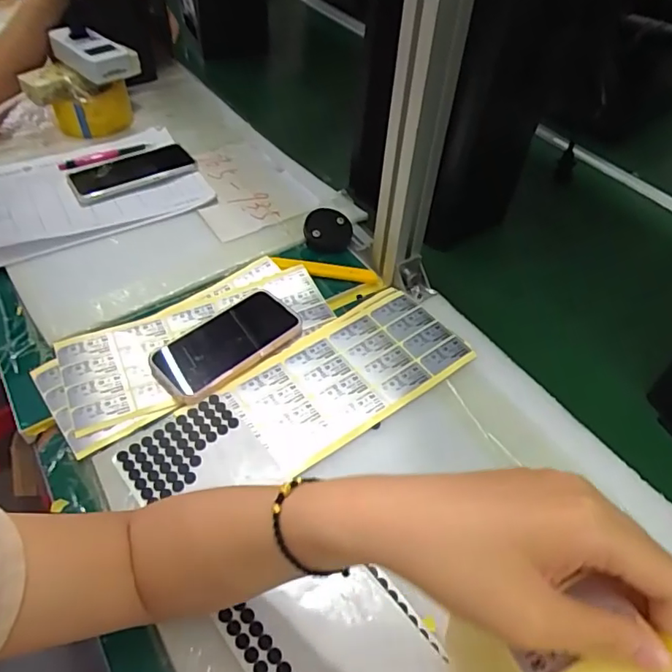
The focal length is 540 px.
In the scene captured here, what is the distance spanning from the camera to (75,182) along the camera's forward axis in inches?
28.55

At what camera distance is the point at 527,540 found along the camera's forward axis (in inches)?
8.05

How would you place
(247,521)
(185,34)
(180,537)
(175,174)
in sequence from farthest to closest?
(185,34) > (175,174) > (180,537) > (247,521)

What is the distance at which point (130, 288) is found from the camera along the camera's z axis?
0.60 m

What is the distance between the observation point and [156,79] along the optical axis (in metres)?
0.96

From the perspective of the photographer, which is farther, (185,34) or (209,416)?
(185,34)

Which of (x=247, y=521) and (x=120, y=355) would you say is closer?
(x=247, y=521)

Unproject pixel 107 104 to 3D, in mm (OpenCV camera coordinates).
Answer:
(-352, -356, 825)

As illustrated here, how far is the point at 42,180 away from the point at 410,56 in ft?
1.82

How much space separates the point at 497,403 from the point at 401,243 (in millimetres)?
201

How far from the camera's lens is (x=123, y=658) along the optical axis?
378 mm

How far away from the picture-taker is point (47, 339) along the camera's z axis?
21.66 inches

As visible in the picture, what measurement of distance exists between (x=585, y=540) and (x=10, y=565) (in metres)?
0.27

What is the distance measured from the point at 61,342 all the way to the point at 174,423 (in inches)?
6.35

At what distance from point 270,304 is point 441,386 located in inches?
7.92

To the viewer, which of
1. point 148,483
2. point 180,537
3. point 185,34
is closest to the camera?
point 180,537

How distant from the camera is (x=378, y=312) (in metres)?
0.59

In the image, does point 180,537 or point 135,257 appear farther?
point 135,257

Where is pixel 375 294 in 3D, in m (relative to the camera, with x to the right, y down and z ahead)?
(0.045, -0.047, 0.615)

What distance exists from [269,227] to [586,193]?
485mm

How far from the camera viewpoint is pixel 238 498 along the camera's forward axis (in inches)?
12.22

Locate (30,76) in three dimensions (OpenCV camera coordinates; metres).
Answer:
(-0.439, -0.373, 0.772)

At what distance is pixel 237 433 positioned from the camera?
48.4cm
